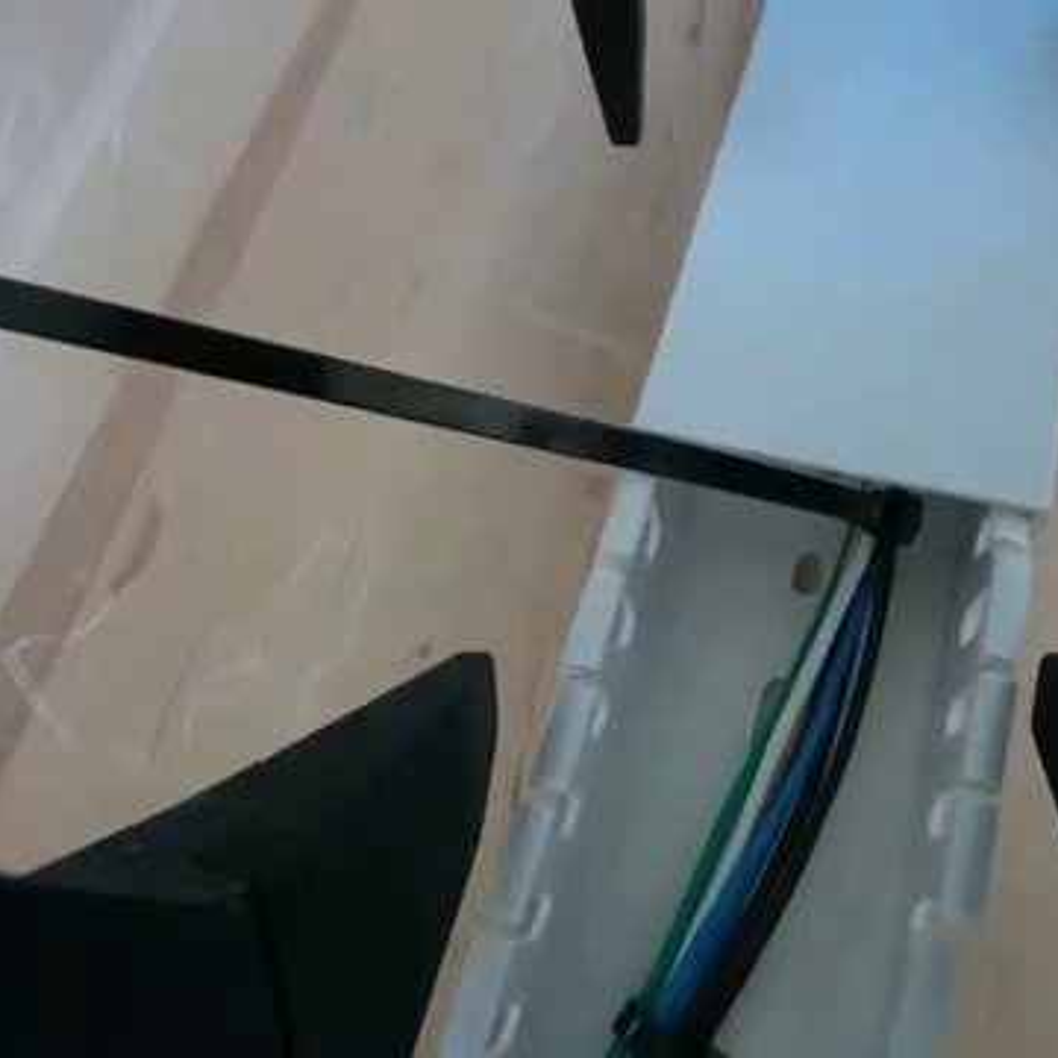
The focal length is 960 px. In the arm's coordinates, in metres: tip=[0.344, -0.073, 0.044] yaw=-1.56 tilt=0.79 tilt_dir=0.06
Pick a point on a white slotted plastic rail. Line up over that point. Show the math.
White slotted plastic rail: pixel (724, 794)
Going straight down, the gripper lands at: (737, 787)
Error right in the image ~ -0.002 m
Error up in the image ~ 0.000 m
Image right, in the arm's axes = (cos(yaw), sin(yaw)) = (cos(-1.56), sin(-1.56)) = (0.011, -1.000)
Image up, in the arm's axes = (-sin(yaw), cos(yaw)) = (1.000, 0.011)
Move = error right * image right + error up * image up = -0.002 * (0.011, -1.000) + 0.000 * (1.000, 0.011) = (0.000, 0.002) m
New position = tip + move = (0.344, -0.073) + (0.000, 0.002) = (0.344, -0.071) m
Length of the move = sqrt(0.000**2 + 0.002**2) = 0.002 m
Lined up before moving (within 0.02 m)? 0.002 < 0.02, so yes
